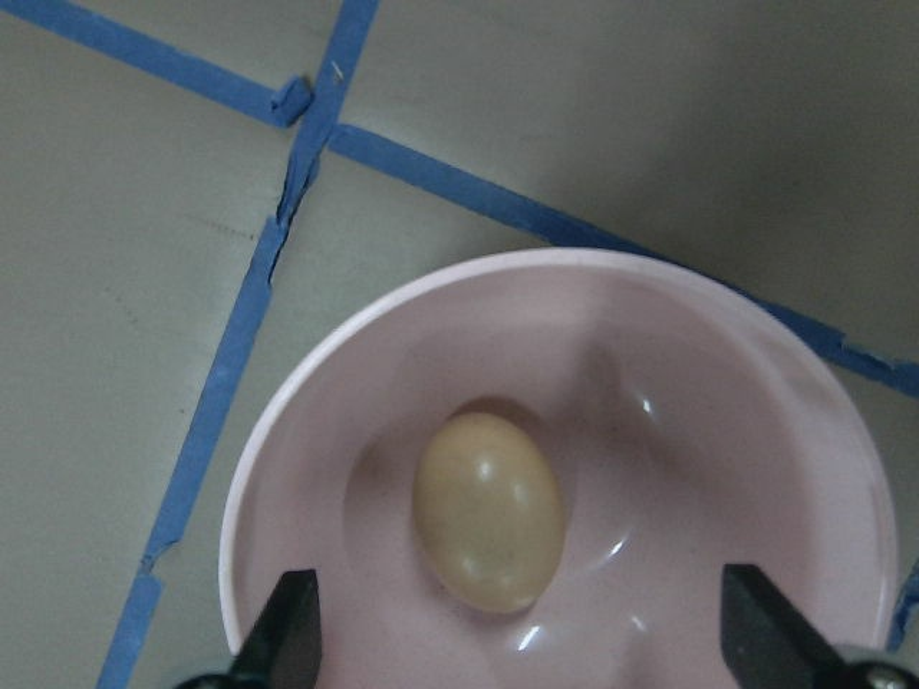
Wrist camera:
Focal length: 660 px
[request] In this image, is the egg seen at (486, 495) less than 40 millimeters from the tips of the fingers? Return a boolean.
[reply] True
